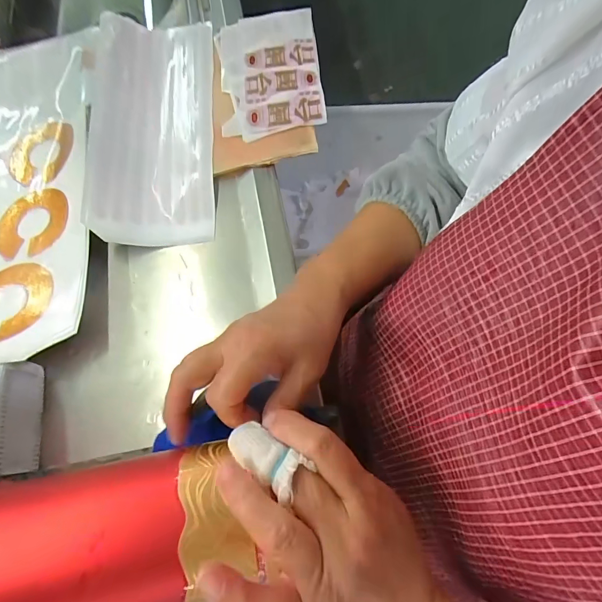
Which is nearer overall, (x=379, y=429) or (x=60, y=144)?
(x=379, y=429)

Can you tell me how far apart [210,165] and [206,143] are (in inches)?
1.34

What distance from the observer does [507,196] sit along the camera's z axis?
0.688 ft

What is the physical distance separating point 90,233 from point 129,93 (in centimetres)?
20.8

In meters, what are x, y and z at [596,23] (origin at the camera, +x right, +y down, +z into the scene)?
(0.133, -0.125, 0.168)

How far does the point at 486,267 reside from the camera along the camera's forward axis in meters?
0.21

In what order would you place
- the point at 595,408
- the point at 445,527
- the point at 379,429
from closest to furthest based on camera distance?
the point at 595,408, the point at 445,527, the point at 379,429

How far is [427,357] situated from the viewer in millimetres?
261

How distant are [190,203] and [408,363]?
0.28m

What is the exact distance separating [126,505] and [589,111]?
308 mm

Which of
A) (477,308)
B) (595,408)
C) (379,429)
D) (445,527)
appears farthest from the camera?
(379,429)

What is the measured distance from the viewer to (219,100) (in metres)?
0.45

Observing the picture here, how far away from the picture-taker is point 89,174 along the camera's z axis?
0.41 meters

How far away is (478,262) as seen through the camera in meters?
0.22

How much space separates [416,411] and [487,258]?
12.5 centimetres

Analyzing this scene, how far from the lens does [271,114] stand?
0.42m

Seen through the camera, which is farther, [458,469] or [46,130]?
[46,130]

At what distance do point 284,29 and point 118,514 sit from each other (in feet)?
1.86

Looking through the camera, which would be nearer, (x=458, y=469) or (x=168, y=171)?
(x=458, y=469)

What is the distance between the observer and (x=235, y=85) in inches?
17.10

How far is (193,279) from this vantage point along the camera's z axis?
14.67 inches

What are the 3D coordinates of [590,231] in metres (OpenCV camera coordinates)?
(0.131, -0.032, 0.170)

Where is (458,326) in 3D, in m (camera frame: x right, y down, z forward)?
(0.098, 0.016, 0.233)
